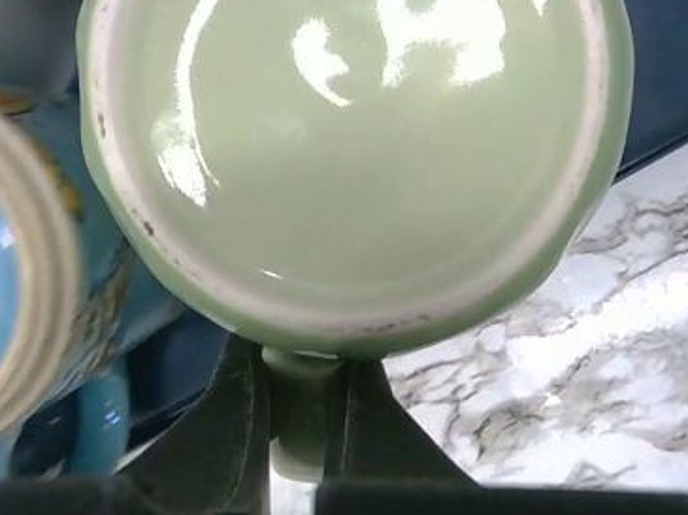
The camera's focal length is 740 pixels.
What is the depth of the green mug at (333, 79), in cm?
9.8
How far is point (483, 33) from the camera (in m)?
0.094
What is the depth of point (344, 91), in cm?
9.5
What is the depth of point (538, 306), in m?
0.254
